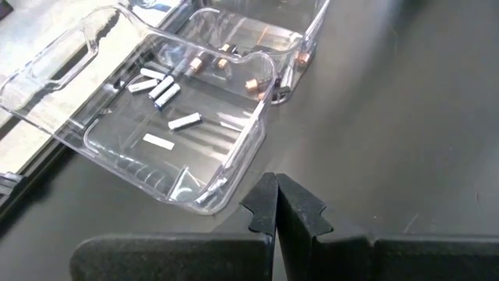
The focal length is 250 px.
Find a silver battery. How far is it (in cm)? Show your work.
Location: (174, 90)
Opposite edges: (156, 107), (178, 85)
Apparent size = sqrt((178 - 156)**2 + (107 - 85)**2) = 31 px
Physical size ~ 4.5 cm
Distance from the camera = focal length * physical size / apparent size = 250 * 4.5 / 31 = 36.3 cm
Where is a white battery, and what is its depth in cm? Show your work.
Location: (192, 118)
Opposite edges: (168, 127), (200, 116)
Apparent size = sqrt((200 - 168)**2 + (127 - 116)**2) = 34 px
Physical size ~ 4.6 cm
Distance from the camera = focal length * physical size / apparent size = 250 * 4.6 / 34 = 33.8 cm
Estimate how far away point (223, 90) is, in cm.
37.1
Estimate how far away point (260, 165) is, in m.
0.314
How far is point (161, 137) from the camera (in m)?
0.343
